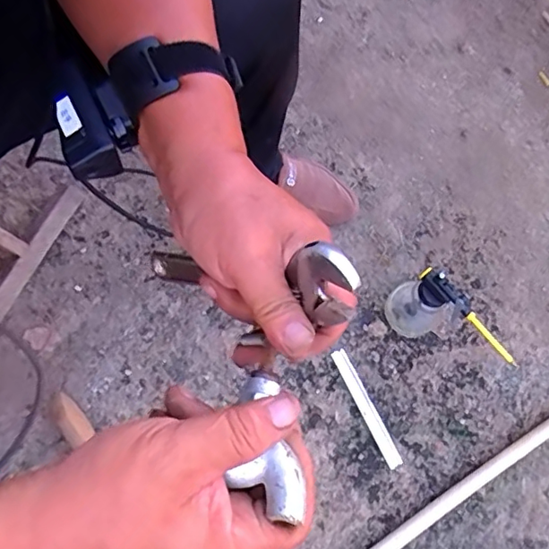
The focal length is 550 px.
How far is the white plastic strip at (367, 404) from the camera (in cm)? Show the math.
Endpoints: (336, 350), (398, 468)
Physical size ~ 19.4 cm
Apparent size = sqrt((398 - 336)**2 + (468 - 350)**2) = 133 px
Depth = focal length * physical size / apparent size = 550 * 19.4 / 133 = 80.2 cm
